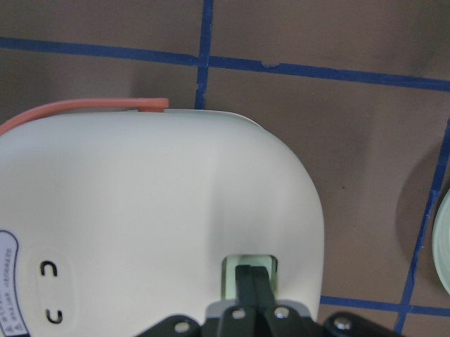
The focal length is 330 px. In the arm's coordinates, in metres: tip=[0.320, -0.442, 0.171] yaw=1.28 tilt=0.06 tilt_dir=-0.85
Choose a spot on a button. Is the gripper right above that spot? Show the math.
Button: at (229, 279)
Spot straight below the gripper: (243, 196)
Offset right in the picture ≈ -0.010 m
Offset up in the picture ≈ 0.006 m, after correcting for the viewing angle (in raw pixels, the point is below the landing spot)
Picture right, in the arm's axes = (cos(yaw), sin(yaw)) = (cos(1.28), sin(1.28)) = (0.287, 0.958)
Picture up, in the arm's axes = (-sin(yaw), cos(yaw)) = (-0.958, 0.287)
Move = offset right * picture right + offset up * picture up = -0.010 * (0.287, 0.958) + 0.006 * (-0.958, 0.287) = (-0.009, -0.008) m
New position = tip + move = (0.320, -0.442) + (-0.009, -0.008) = (0.311, -0.450) m
Distance to move = sqrt((-0.009)^2 + (-0.008)^2) = 0.012 m
Lined up (within 0.02 m)? 0.012 < 0.02, so yes
